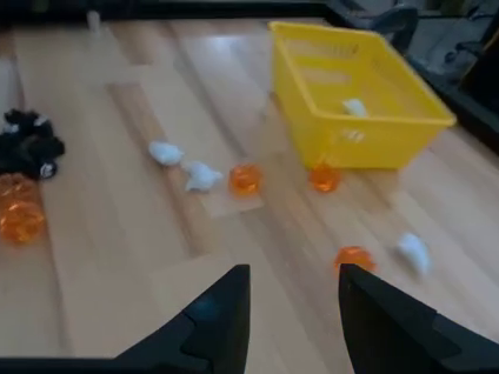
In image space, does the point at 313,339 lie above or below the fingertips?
below

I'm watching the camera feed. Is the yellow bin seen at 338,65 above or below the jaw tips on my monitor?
above

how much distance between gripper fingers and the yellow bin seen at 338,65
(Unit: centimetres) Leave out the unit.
32.6

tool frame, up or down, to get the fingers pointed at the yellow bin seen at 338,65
up

